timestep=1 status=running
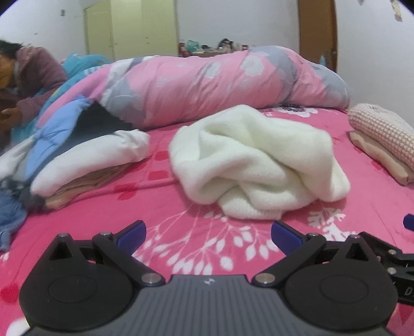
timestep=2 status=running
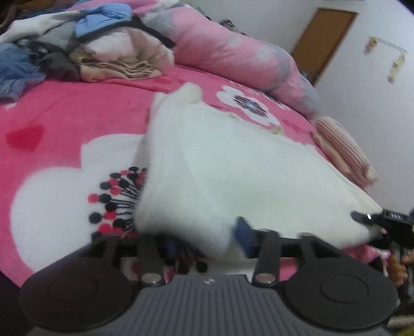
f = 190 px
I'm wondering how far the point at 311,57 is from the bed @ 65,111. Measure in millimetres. 2600
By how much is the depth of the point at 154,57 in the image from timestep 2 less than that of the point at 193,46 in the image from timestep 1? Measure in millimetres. 1503
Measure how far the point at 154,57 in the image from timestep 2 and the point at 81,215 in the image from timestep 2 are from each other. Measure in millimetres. 425
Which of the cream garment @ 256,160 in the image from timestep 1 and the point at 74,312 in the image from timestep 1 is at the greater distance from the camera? cream garment @ 256,160 in the image from timestep 1
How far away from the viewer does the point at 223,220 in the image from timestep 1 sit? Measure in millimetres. 263
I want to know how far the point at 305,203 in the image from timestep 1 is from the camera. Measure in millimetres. 244
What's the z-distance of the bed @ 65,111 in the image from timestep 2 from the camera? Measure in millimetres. 189
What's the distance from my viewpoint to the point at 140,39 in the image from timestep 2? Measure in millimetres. 325
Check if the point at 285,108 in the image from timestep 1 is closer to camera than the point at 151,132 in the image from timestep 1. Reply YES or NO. NO
